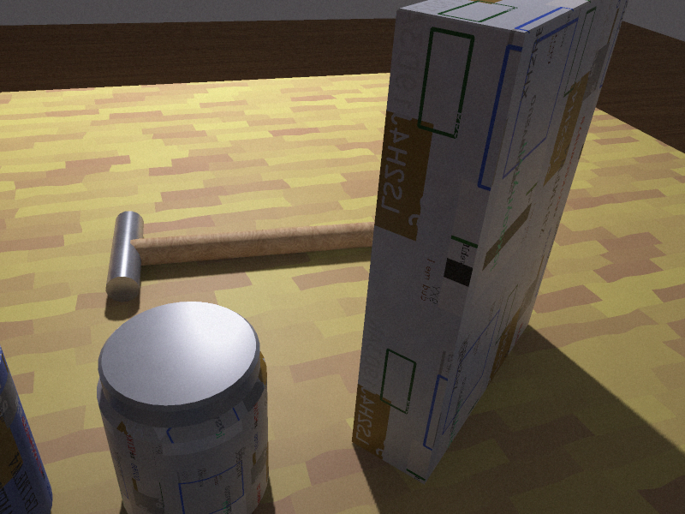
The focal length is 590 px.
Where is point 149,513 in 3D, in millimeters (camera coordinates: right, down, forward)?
(-103, 136, 312)

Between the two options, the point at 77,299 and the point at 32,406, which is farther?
the point at 77,299

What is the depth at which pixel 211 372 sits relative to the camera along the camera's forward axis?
0.288 meters

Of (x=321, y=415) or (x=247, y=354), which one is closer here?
(x=247, y=354)

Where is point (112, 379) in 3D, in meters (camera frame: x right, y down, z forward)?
(-0.110, 0.058, 0.281)

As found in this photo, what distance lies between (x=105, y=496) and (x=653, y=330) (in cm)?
45.0

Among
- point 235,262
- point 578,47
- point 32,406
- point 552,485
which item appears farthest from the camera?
point 235,262

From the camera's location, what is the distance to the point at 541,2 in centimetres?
27.2

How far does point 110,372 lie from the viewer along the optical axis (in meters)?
0.284

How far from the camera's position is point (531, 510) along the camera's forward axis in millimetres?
360

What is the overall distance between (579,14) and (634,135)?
0.716 m

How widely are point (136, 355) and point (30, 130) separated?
2.029 feet

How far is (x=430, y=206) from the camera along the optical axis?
0.902 ft

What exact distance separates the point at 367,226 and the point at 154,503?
340 millimetres

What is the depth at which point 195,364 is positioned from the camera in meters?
0.292

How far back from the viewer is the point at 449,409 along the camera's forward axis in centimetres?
35.0

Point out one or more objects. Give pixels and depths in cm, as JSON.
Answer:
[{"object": "hammer", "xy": [216, 248], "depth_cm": 54.4}, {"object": "jar", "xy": [186, 410], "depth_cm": 27.1}, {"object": "box", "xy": [468, 204], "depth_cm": 26.3}]

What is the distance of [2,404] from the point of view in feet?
0.907
